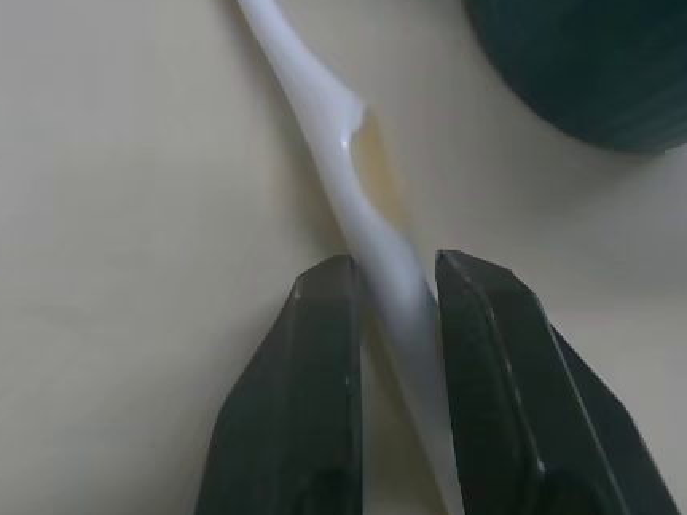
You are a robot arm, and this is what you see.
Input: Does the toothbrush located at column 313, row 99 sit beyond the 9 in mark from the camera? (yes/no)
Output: No.
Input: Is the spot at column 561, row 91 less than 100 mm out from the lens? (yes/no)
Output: No.
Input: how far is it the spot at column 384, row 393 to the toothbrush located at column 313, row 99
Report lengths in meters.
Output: 0.048 m.
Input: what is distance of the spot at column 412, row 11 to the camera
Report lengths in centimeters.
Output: 12.1 cm.
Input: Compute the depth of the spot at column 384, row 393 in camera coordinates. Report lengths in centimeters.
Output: 9.6 cm.
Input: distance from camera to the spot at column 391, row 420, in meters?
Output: 0.094 m.
